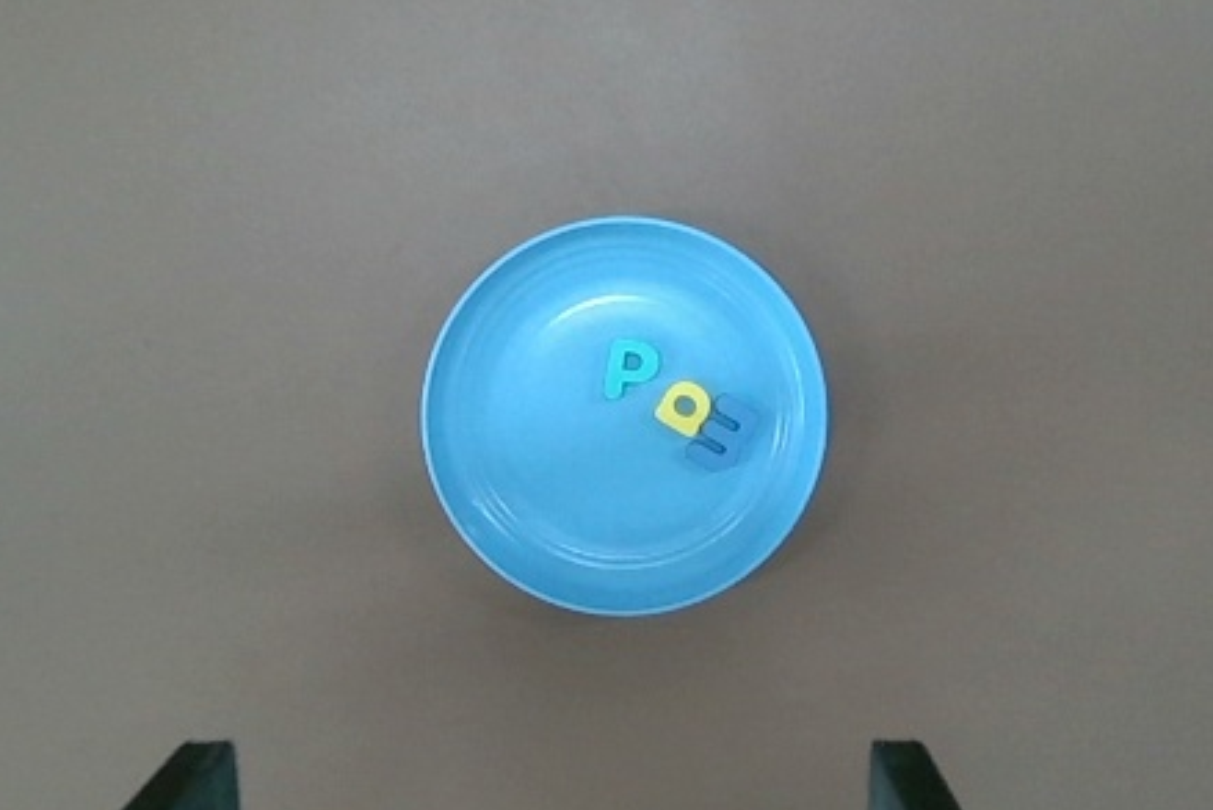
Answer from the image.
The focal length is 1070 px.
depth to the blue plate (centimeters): 53.5
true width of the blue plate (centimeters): 19.7
